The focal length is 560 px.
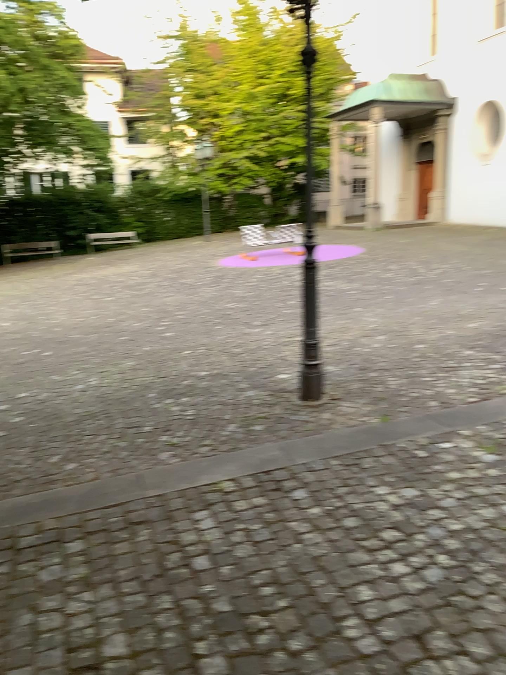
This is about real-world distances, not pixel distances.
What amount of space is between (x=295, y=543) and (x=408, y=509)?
602 millimetres

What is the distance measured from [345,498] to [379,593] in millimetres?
721

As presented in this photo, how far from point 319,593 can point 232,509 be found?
0.76 meters

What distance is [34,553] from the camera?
2.56 m

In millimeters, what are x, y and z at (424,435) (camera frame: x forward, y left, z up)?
(3537, -1072, -627)

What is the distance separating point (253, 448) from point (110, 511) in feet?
3.52

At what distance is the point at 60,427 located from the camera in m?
4.43

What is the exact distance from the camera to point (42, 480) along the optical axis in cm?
362

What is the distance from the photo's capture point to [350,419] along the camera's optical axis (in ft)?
13.2

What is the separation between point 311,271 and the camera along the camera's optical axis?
4.37 metres

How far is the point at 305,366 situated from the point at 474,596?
2568 mm

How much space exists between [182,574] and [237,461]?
1.12 m

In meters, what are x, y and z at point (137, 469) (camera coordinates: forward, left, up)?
(3.60, 0.75, -0.86)

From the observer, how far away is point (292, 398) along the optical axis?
4.62 m

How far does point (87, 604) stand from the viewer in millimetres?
2211

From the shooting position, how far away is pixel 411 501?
2.77 m

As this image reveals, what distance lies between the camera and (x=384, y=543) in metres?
2.45

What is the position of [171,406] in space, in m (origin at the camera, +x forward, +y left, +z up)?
(4.70, 0.69, -0.59)
